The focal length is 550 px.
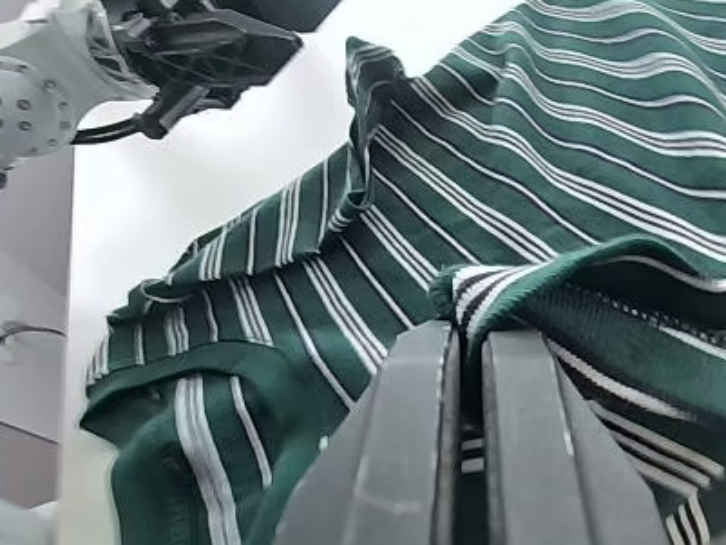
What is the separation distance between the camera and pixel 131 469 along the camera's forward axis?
23.6 cm

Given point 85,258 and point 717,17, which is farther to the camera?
point 85,258

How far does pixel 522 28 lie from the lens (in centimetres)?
34.8

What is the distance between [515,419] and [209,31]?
27.3 centimetres

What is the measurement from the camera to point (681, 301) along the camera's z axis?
98 mm

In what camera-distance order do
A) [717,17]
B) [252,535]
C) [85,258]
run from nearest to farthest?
[252,535], [717,17], [85,258]

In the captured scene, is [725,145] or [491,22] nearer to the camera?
[725,145]

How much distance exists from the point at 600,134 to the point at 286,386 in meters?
0.179

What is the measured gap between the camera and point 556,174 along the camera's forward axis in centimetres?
24.0

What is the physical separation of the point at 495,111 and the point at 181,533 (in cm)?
24.2

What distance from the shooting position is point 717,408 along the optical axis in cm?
9.3

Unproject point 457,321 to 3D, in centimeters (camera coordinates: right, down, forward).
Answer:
(1.6, 0.8, 8.9)

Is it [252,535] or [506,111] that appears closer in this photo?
[252,535]

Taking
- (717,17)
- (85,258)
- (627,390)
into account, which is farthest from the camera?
(85,258)

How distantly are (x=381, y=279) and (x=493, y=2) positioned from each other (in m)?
0.256

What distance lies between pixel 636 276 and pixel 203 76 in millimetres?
259

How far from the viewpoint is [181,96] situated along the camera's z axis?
30.3 cm

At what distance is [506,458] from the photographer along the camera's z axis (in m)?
0.059

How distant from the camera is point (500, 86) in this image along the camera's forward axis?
304 millimetres

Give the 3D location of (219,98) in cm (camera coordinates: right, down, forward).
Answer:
(-7.3, -9.0, 31.6)

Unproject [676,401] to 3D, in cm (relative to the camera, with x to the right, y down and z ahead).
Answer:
(5.9, 2.4, 9.4)

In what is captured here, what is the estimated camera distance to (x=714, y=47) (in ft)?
0.860

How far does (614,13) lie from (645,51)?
0.054m
